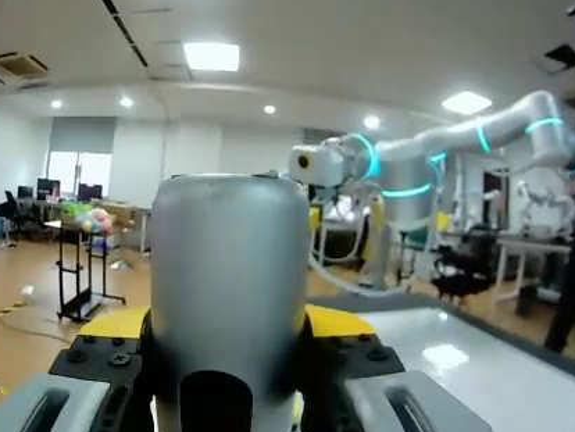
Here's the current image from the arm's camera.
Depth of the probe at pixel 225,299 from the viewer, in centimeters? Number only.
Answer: 7.8
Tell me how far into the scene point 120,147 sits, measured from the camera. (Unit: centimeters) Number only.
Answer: 449.6
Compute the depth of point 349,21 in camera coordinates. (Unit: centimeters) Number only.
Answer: 222.3
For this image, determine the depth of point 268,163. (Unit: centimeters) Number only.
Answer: 504.3
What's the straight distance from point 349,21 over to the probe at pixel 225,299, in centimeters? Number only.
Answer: 284.4
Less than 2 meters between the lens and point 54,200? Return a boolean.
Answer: false
